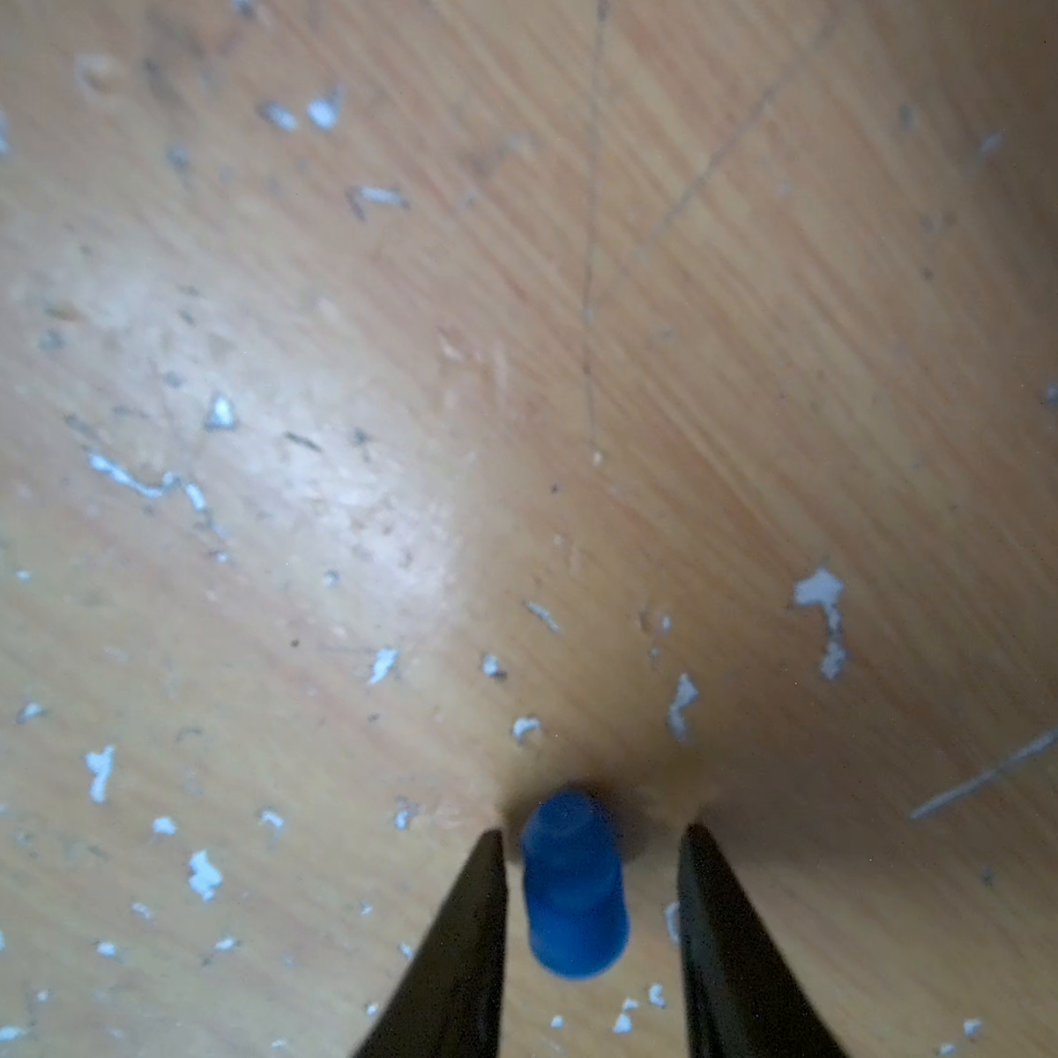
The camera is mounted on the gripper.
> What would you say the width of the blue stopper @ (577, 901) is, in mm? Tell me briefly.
Close to 14 mm.
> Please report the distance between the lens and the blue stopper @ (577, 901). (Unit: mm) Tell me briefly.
84 mm, roughly.
